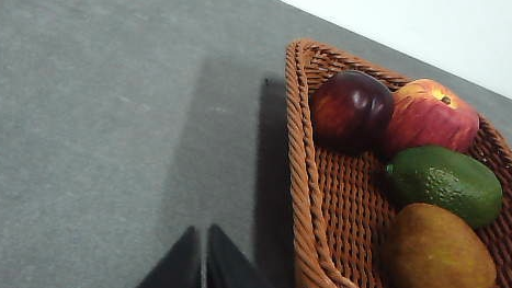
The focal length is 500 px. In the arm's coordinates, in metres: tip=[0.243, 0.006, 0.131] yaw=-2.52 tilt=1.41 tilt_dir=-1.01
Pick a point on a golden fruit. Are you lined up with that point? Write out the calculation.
Golden fruit: at (437, 260)
Spot straight below the gripper: below the image
Error right in the image ≈ 0.155 m
Error up in the image ≈ 0.101 m
Image right, in the arm's axes = (cos(yaw), sin(yaw)) = (cos(-2.52), sin(-2.52)) = (-0.813, -0.582)
Image up, in the arm's axes = (-sin(yaw), cos(yaw)) = (0.582, -0.813)
Move = error right × image right + error up × image up = 0.155 × (-0.813, -0.582) + 0.101 × (0.582, -0.813) = (-0.067, -0.172) m
New position = tip + move = (0.243, 0.006) + (-0.067, -0.172) = (0.176, -0.166) m
Length of the move = √((-0.067)² + (-0.172)²) = 0.185 m
Lined up (within 0.02 m)? 0.185 ≥ 0.02, so no
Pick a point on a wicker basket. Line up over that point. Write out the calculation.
Wicker basket: at (311, 220)
Spot straight below the gripper: below the image
Error right in the image ≈ 0.073 m
Error up in the image ≈ 0.089 m
Image right, in the arm's axes = (cos(yaw), sin(yaw)) = (cos(-2.52), sin(-2.52)) = (-0.813, -0.582)
Image up, in the arm's axes = (-sin(yaw), cos(yaw)) = (0.582, -0.813)
Move = error right × image right + error up × image up = 0.073 × (-0.813, -0.582) + 0.089 × (0.582, -0.813) = (-0.008, -0.115) m
New position = tip + move = (0.243, 0.006) + (-0.008, -0.115) = (0.235, -0.109) m
Length of the move = √((-0.008)² + (-0.115)²) = 0.115 m
Already lined up (within 0.02 m)? 0.115 ≥ 0.02, so no
